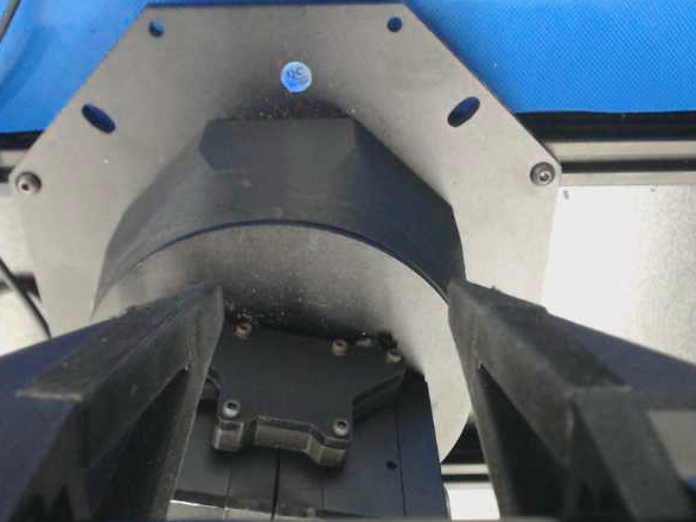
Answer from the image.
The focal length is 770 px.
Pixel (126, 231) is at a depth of 0.248 metres.
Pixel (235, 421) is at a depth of 0.180 metres.
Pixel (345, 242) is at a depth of 0.205 metres.
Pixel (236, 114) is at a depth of 0.257 metres.
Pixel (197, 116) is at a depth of 0.257 metres.
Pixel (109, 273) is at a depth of 0.228 metres.
